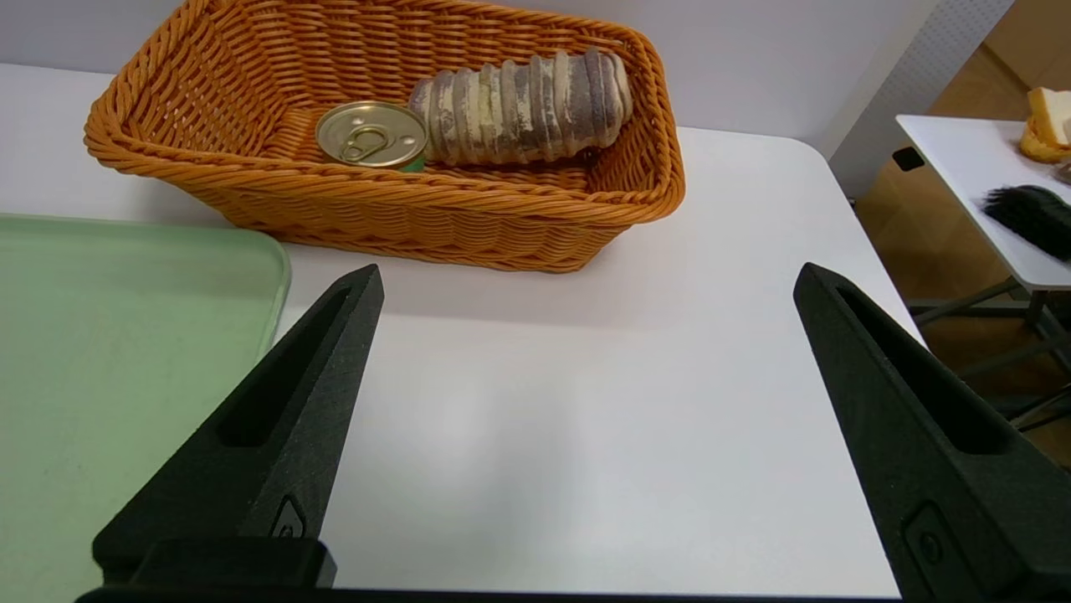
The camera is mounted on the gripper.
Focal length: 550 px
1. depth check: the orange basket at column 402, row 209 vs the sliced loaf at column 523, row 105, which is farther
The sliced loaf
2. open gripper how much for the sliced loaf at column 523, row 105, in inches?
Roughly 2.6 inches
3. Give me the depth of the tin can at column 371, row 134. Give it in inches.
Roughly 13.4 inches
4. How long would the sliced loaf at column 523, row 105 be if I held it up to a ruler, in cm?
Roughly 13.5 centimetres
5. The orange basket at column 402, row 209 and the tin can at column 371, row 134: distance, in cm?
Roughly 8.3 centimetres
